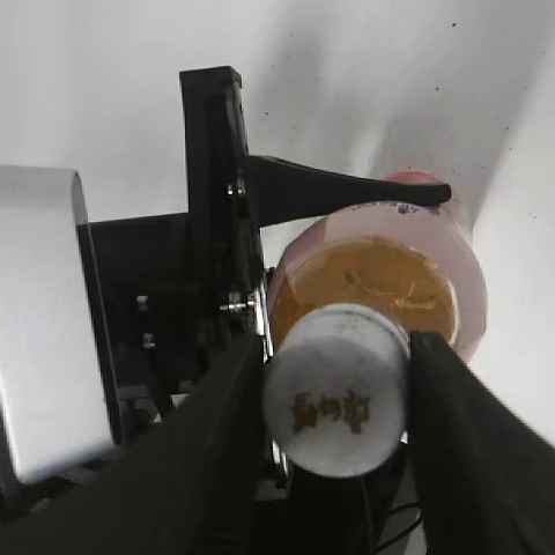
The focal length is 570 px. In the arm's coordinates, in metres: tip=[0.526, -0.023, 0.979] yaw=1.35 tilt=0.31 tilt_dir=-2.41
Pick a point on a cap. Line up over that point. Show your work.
Cap: at (337, 399)
Going straight down, the gripper lands at: (339, 375)
Gap right in the image ~ 0.005 m
Gap up in the image ~ 0.006 m (as if seen from straight overhead; perspective puts the point's pixel below the landing spot)
Image right, in the arm's axes = (cos(yaw), sin(yaw)) = (cos(1.35), sin(1.35)) = (0.219, 0.976)
Image up, in the arm's axes = (-sin(yaw), cos(yaw)) = (-0.976, 0.219)
Move = gap right * image right + gap up * image up = 0.005 * (0.219, 0.976) + 0.006 * (-0.976, 0.219) = (-0.005, 0.006) m
Goal = tip + move = (0.526, -0.023) + (-0.005, 0.006) = (0.521, -0.017) m
Distance to move = sqrt((-0.005)**2 + 0.006**2) = 0.008 m
Lined up to begin with (within 0.02 m)? 0.008 < 0.02, so yes
